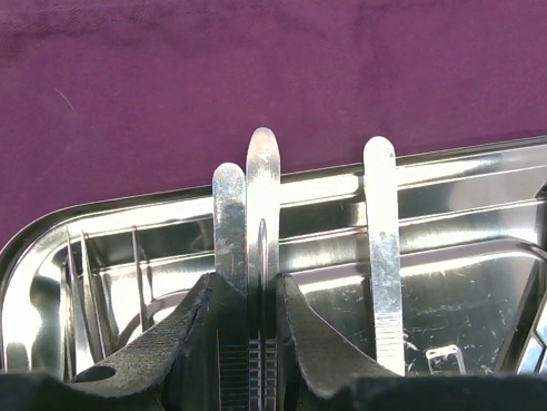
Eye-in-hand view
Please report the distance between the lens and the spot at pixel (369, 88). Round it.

Around 16 centimetres.

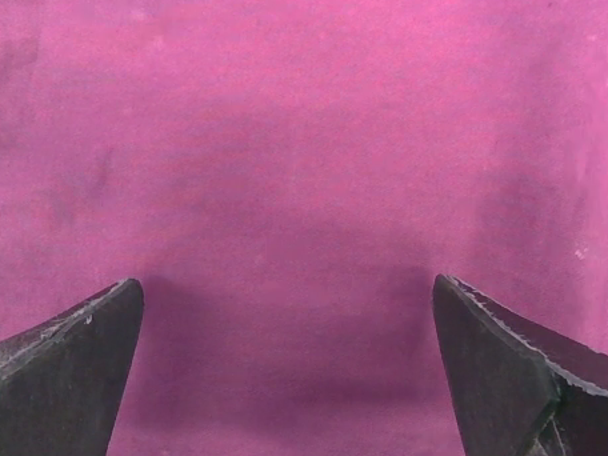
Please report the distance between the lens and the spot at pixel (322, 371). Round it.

Around 16 centimetres.

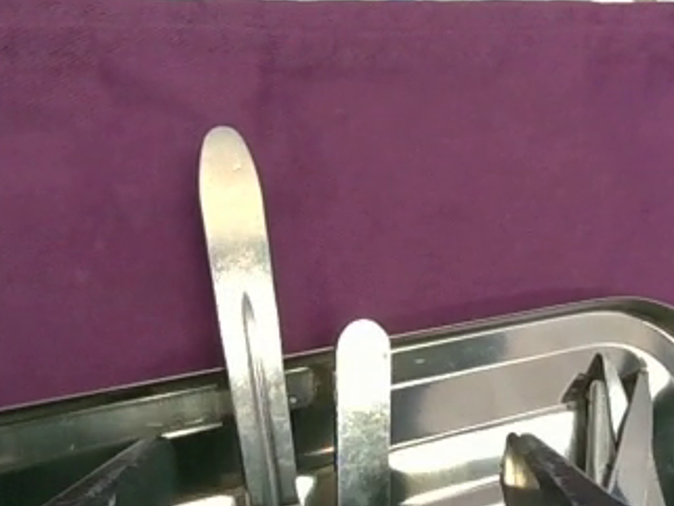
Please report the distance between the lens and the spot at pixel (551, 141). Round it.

Around 20 centimetres.

